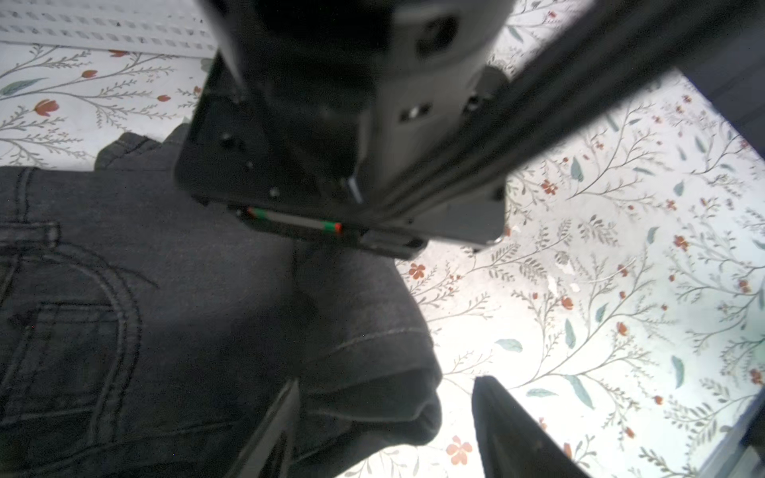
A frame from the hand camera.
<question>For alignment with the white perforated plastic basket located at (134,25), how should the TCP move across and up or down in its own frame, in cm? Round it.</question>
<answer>Left by 21 centimeters; up by 14 centimeters.</answer>
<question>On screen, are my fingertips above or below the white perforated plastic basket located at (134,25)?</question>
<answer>Below.</answer>
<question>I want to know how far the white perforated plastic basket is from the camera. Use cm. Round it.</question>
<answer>22 centimeters.</answer>
